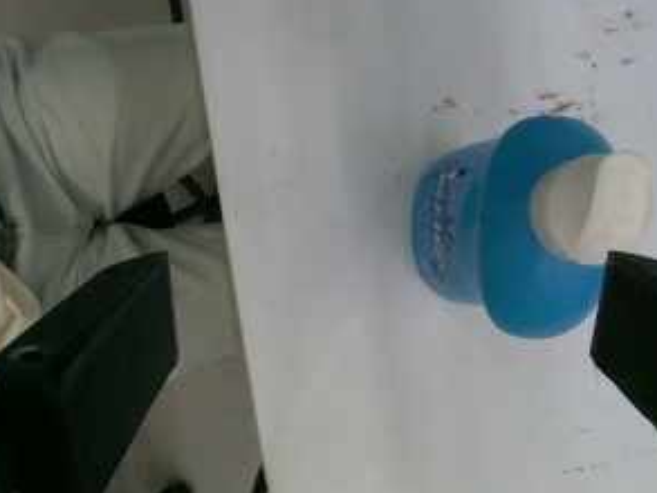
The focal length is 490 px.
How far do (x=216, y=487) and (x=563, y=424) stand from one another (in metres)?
0.847

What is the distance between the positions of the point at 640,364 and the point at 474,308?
25.3cm

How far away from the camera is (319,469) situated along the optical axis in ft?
1.111

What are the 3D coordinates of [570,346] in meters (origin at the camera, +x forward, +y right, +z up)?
(0.334, 0.168, -0.069)

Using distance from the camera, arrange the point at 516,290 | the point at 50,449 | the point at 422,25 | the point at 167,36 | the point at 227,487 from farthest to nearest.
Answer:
the point at 227,487 > the point at 167,36 > the point at 422,25 > the point at 516,290 > the point at 50,449

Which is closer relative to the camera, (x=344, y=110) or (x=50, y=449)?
(x=50, y=449)

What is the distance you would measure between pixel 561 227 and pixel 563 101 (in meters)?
0.226

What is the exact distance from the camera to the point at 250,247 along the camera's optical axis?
1.088ft

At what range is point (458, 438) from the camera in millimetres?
337

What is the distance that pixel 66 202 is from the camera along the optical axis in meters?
0.457

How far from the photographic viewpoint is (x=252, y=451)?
3.257 feet

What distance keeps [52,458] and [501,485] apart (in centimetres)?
34.8

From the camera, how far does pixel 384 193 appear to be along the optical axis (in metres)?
0.330

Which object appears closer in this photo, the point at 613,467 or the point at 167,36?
the point at 613,467

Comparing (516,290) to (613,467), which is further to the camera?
(613,467)

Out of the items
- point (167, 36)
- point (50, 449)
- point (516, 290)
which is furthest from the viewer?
point (167, 36)

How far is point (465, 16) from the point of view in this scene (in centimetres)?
32.5

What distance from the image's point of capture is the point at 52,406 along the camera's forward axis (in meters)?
0.061

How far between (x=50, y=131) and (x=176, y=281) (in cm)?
17.2

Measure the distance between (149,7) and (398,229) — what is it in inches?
34.68

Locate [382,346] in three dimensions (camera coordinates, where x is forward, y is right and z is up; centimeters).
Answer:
(33.4, 3.7, -6.8)

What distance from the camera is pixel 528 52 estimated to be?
326mm

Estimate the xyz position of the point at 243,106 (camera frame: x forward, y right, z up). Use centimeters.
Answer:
(32.7, -5.7, 9.4)
